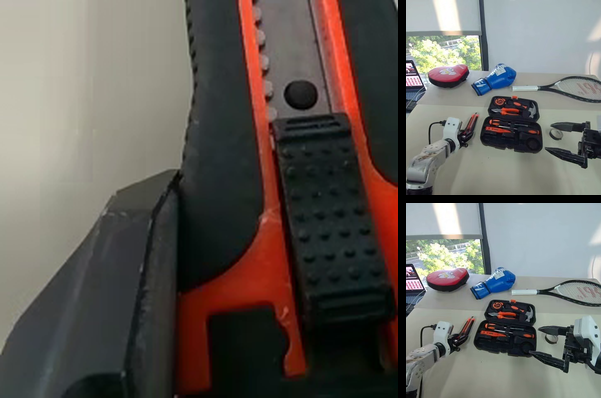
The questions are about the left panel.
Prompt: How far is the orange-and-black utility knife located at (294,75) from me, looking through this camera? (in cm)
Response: It's roughly 9.9 cm from the lens.

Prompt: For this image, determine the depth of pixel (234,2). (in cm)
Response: Looks like 10.4 cm.

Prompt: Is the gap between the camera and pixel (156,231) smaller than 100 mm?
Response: Yes

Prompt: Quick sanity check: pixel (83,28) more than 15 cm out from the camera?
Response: No

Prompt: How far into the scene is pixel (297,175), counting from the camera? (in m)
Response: The depth is 0.090 m.

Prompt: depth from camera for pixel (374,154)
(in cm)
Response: Roughly 9.2 cm.

